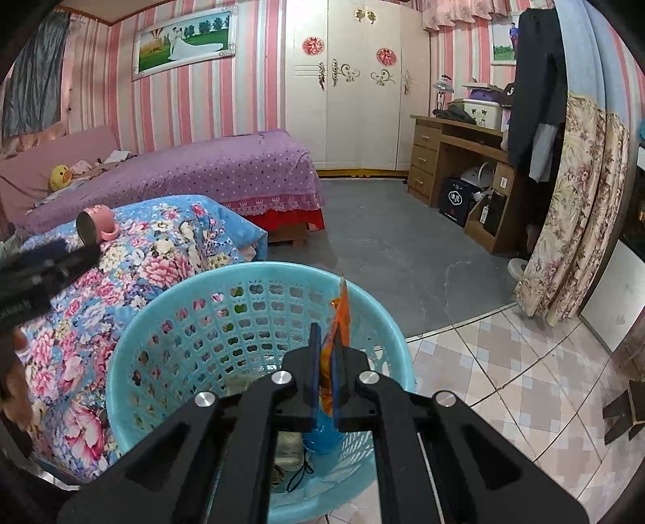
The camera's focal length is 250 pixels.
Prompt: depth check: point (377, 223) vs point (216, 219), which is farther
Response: point (377, 223)

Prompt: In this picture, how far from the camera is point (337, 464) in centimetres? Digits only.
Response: 25.2

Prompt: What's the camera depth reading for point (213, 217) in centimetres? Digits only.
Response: 46.1

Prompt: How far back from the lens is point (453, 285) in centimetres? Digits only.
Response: 103.7

